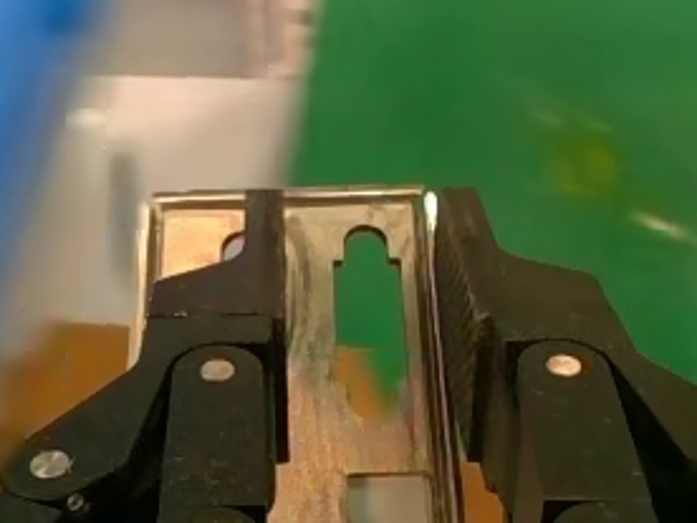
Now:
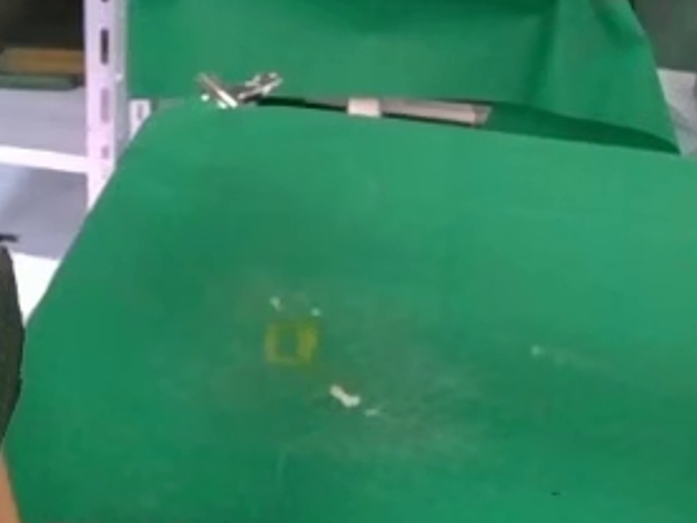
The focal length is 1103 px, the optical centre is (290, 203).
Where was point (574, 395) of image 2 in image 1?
out of view
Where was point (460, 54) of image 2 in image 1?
out of view
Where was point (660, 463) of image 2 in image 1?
out of view
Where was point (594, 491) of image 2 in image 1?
out of view
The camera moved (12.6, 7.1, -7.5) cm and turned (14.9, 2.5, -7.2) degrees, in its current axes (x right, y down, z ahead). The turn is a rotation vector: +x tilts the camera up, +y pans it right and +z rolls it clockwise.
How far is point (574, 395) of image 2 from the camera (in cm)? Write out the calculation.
Same point in image 1: out of view, so can't triangulate
Estimated depth ≈ 64.5 cm
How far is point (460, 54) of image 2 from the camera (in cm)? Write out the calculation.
Same point in image 1: out of view, so can't triangulate
Estimated depth ≈ 144.7 cm
